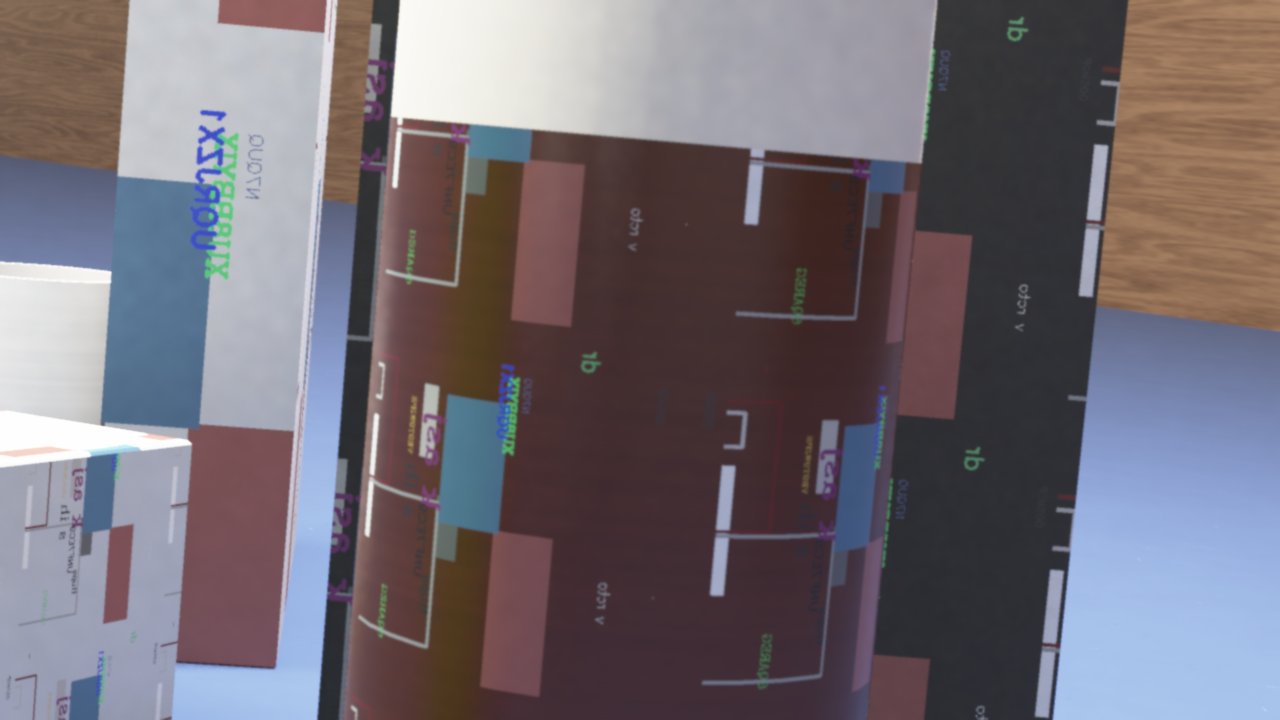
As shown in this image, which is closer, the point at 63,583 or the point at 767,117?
the point at 767,117

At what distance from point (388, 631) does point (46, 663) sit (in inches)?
8.11

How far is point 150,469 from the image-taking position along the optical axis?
60.7 cm

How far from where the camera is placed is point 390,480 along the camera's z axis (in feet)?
1.315

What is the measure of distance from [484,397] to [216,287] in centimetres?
31.3

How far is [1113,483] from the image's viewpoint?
1.284m

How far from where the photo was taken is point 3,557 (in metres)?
0.562

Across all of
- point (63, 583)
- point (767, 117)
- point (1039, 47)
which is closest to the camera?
point (767, 117)

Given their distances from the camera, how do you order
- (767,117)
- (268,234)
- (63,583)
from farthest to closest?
(268,234)
(63,583)
(767,117)

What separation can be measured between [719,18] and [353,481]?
18.6cm

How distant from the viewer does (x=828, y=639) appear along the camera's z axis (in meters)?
0.398

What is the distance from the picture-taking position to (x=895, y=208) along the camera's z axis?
0.399 metres

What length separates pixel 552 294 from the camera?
0.379 metres

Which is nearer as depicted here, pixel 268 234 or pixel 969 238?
pixel 969 238

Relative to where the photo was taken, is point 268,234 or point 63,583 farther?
point 268,234

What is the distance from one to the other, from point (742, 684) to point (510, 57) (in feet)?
0.335

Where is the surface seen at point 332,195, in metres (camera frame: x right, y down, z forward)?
(-0.510, -0.273, 4.176)

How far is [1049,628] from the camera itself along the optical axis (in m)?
0.538

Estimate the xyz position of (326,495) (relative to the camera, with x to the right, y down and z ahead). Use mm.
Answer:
(-126, 55, 1015)

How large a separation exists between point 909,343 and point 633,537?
16.4 cm

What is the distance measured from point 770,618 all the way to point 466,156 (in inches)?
3.35

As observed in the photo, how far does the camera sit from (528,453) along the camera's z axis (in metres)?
0.382

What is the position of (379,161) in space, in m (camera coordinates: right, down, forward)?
(-0.054, -0.041, 0.522)
